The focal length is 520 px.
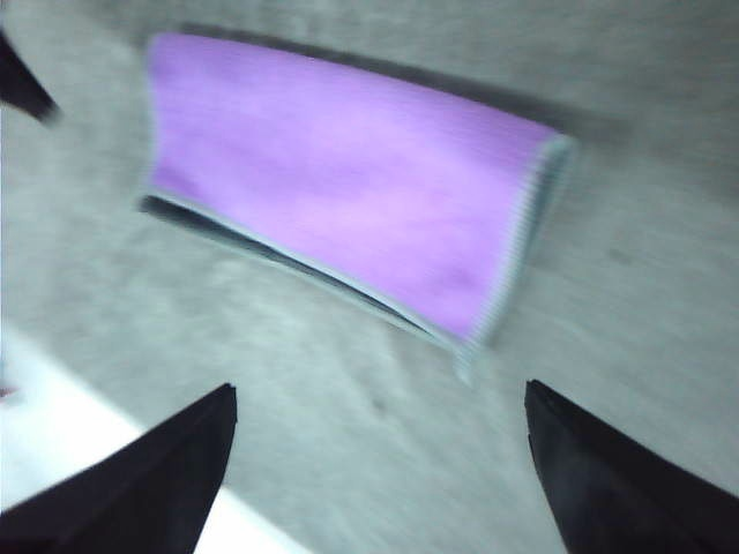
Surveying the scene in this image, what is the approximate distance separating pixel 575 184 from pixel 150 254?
0.294 meters

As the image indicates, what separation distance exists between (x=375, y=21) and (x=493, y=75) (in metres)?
0.067

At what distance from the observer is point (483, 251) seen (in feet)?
0.727

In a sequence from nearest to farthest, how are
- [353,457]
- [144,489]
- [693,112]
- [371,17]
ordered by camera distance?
1. [144,489]
2. [693,112]
3. [371,17]
4. [353,457]

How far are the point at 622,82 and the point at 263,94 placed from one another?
0.537 feet

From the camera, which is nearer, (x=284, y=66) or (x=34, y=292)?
(x=284, y=66)

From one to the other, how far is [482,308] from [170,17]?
0.258 meters

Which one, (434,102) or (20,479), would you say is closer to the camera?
(434,102)

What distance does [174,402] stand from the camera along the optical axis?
0.396m

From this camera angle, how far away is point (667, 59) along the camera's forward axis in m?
0.192

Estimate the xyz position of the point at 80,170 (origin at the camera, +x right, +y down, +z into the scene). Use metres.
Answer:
(-0.229, -0.081, 0.401)

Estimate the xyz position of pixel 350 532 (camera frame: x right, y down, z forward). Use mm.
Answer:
(-18, 160, 327)

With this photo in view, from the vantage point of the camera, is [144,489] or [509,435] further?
[509,435]

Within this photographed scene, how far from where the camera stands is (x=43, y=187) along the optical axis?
1.425 feet

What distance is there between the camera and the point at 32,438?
539 mm

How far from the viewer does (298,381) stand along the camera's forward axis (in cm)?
32.5

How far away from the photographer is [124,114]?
14.18 inches

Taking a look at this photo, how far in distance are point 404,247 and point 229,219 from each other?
0.387 ft

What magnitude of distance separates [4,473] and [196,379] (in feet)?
1.326

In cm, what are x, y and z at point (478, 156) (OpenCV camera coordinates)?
(4.0, -4.9, 21.3)

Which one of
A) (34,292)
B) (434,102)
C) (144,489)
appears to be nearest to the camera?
(144,489)

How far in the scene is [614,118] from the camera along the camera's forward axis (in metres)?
0.205

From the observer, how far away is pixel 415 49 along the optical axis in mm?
244
